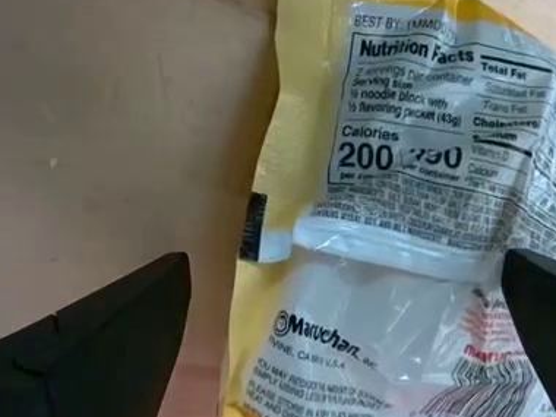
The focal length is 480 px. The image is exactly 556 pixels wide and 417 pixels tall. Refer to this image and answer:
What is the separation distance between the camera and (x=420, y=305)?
103 millimetres

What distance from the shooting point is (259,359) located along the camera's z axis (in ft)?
0.340

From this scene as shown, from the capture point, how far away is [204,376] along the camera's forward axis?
126 millimetres

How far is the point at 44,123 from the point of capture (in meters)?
0.098

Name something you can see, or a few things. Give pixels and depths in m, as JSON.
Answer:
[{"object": "yellow noodle packet", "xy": [435, 214], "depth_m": 0.101}]

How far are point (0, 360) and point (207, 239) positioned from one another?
0.058 m

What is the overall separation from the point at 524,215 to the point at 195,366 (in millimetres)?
88

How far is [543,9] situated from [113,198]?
0.456 feet

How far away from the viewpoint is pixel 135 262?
0.112 meters

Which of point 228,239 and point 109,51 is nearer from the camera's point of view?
point 109,51

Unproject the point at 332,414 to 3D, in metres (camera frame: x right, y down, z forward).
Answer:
(0.012, 0.045, 0.105)

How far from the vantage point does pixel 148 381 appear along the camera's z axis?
0.088 meters

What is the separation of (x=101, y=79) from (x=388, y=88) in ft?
0.199

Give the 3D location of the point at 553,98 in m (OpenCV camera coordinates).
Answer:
(0.063, -0.025, 0.103)

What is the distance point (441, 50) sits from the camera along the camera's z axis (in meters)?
0.103

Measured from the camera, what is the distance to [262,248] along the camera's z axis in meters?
0.101
